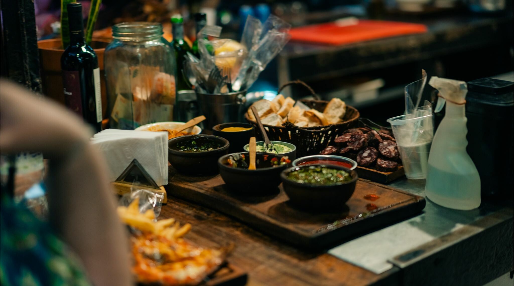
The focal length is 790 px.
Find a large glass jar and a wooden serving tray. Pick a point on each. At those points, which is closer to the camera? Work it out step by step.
Large glass jar: pixel (138, 75), depth ≈ 186.1 cm
Wooden serving tray: pixel (296, 220), depth ≈ 144.6 cm
Depths: 144.6 < 186.1
Answer: wooden serving tray
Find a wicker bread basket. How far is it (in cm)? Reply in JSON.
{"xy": [309, 134], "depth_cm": 171.4}
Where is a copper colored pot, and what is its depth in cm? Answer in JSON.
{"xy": [56, 72], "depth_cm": 189.2}
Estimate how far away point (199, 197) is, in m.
1.573
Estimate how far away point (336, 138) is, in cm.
173.3
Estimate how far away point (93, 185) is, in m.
1.140
